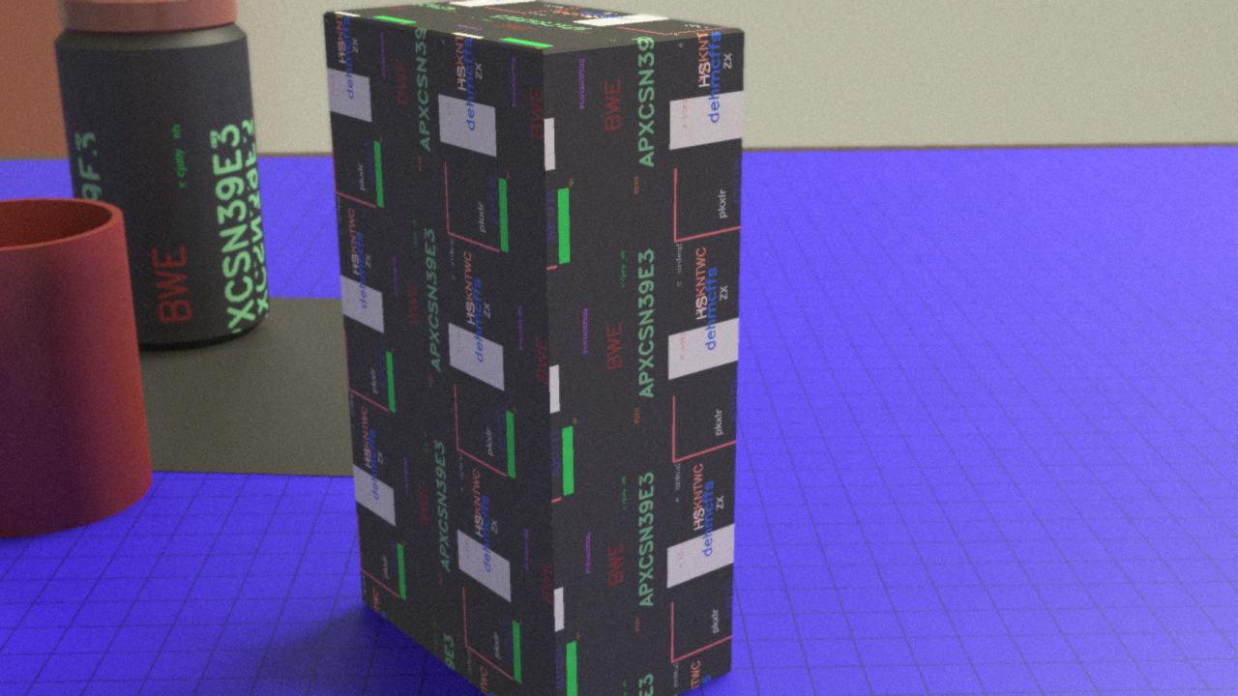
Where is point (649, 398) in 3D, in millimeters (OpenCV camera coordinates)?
(7, 12, 356)

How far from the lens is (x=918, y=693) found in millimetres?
390

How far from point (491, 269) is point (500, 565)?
75mm

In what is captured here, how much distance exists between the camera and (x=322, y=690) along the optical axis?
39.3cm

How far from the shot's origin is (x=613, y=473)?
355mm

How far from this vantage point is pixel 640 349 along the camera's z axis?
35.1cm

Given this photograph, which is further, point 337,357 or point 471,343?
point 337,357

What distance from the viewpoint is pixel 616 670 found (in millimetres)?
372

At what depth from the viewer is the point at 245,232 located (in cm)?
65.0

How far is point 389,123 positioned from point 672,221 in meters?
0.076

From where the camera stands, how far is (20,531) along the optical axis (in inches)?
18.83

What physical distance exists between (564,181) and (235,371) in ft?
1.106

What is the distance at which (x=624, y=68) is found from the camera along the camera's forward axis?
32.7 cm

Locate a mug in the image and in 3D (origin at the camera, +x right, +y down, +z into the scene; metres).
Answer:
[67, 368], at (-0.171, 0.006, 0.470)

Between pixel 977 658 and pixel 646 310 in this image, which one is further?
pixel 977 658

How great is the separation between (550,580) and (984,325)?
37.8cm

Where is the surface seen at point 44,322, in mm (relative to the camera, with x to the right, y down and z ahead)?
(-175, -8, 462)

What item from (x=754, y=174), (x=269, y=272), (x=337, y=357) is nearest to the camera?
(x=337, y=357)
